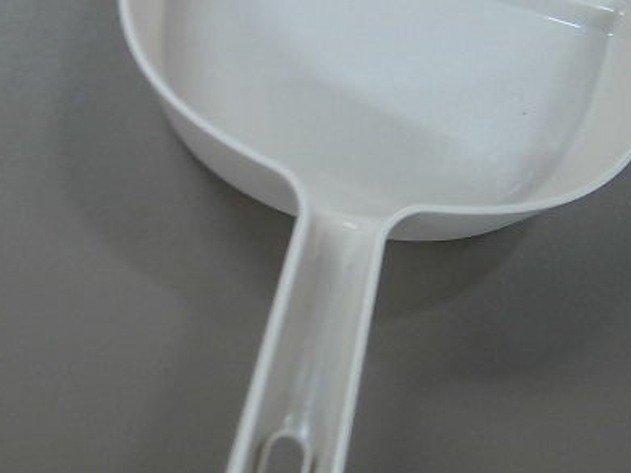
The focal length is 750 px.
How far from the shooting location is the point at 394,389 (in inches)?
12.18

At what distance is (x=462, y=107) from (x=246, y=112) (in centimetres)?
10.0

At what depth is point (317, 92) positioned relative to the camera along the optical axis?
0.344m

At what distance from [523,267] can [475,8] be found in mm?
129

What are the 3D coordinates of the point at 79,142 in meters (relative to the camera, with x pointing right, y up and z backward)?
(-0.102, 0.041, -0.321)

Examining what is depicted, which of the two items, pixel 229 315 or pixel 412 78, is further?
pixel 412 78

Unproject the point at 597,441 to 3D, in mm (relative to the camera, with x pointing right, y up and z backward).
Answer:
(115, -84, -316)

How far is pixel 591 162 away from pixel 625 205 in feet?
0.102

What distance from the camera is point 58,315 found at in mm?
298

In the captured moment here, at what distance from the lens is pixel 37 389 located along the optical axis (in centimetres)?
28.8

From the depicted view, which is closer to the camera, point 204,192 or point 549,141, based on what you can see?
point 204,192

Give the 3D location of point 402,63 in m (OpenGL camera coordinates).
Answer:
(0.041, 0.081, -0.355)

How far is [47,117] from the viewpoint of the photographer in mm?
322

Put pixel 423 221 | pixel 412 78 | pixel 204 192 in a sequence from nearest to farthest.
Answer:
pixel 423 221
pixel 204 192
pixel 412 78

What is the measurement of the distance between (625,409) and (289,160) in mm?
176

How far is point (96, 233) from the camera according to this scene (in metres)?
0.311

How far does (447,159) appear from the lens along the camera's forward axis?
1.126 feet

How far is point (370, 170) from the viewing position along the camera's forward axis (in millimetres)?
336

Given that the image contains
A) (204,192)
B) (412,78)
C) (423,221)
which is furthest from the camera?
(412,78)

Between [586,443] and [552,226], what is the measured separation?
0.305ft

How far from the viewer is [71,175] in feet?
1.037

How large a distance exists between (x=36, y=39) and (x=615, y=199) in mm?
272

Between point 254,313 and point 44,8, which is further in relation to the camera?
point 44,8
